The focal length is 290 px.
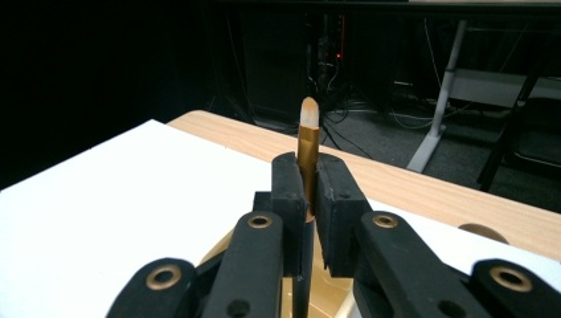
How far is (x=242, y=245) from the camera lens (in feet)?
0.202

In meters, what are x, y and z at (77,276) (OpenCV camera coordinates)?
(-0.198, 0.115, 0.279)

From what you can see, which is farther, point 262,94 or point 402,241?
point 262,94

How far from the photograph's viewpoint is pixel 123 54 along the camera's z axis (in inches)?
48.35

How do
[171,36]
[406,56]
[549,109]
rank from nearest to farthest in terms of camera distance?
1. [549,109]
2. [171,36]
3. [406,56]

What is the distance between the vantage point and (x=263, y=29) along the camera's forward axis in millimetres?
1409

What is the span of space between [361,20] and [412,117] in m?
0.656

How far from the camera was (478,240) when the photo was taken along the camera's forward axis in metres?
0.270

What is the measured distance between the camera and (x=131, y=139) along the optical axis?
0.492 metres

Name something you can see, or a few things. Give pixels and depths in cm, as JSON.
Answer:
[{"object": "slim gold pen", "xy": [307, 149], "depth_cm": 9.6}]

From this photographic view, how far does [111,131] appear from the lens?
1255mm

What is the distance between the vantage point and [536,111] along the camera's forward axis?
2.931ft

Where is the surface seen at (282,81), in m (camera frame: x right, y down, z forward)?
(0.014, -0.419, 1.568)

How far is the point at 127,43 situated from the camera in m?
1.234

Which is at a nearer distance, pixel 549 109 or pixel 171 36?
pixel 549 109

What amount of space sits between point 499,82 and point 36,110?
1.831m

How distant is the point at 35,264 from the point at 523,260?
1.537 feet

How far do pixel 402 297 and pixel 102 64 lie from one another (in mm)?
1391
